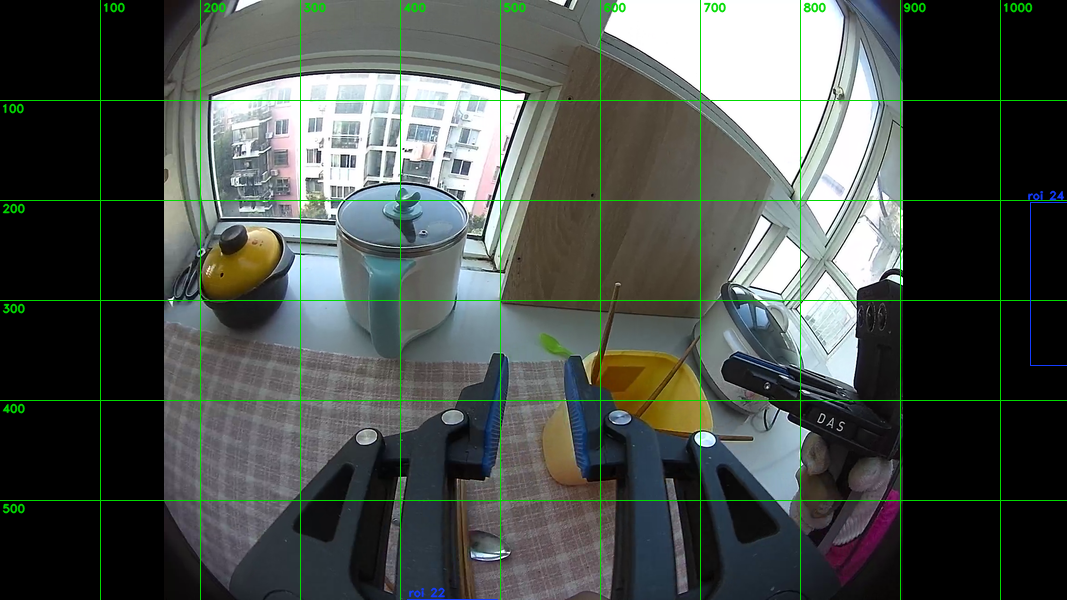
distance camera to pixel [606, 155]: 36.1 cm
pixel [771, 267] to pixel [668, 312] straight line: 83.0 cm
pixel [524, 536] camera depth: 21.2 cm
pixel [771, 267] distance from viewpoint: 93.6 cm
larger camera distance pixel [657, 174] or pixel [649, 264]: pixel [649, 264]
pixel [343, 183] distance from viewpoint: 39.0 cm
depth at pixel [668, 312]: 59.8 cm
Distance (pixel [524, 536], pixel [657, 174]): 51.8 cm
